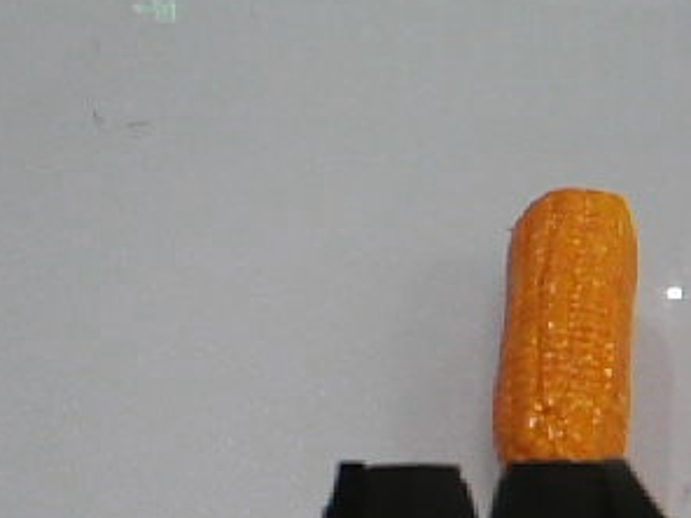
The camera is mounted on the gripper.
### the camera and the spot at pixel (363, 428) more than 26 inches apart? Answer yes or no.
No

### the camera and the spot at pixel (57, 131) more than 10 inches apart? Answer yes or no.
Yes

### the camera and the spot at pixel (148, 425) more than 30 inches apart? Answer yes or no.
No

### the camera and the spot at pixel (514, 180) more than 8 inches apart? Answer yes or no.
Yes

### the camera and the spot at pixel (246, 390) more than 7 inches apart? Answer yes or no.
Yes

